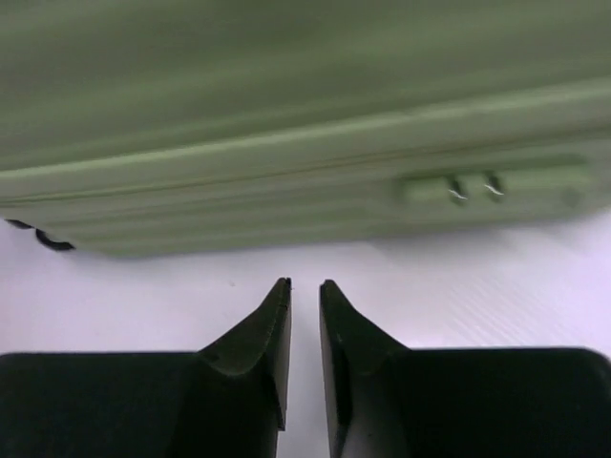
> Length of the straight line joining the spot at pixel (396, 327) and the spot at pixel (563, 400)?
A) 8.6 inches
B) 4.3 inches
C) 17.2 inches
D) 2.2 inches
A)
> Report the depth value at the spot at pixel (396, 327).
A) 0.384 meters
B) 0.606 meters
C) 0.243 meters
C)
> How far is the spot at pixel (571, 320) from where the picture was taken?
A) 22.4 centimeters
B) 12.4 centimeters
A)
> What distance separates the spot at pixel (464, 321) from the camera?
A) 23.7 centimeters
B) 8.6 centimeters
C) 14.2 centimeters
A)
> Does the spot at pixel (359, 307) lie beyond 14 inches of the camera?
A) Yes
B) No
B)
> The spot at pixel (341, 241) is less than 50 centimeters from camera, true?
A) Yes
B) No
A)
